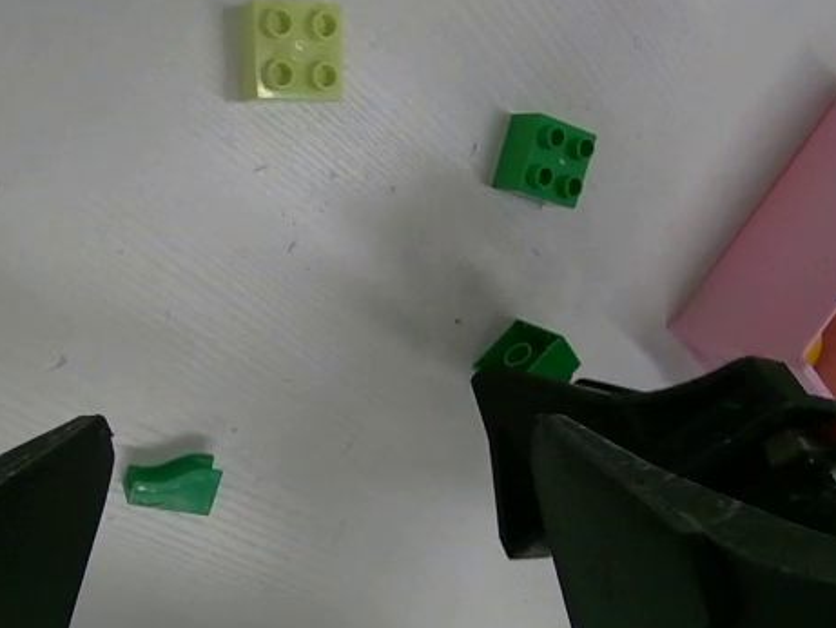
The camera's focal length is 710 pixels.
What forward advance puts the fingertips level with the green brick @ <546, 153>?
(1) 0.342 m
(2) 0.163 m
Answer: (2) 0.163 m
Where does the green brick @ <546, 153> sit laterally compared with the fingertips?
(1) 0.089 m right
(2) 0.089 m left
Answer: (1) 0.089 m right
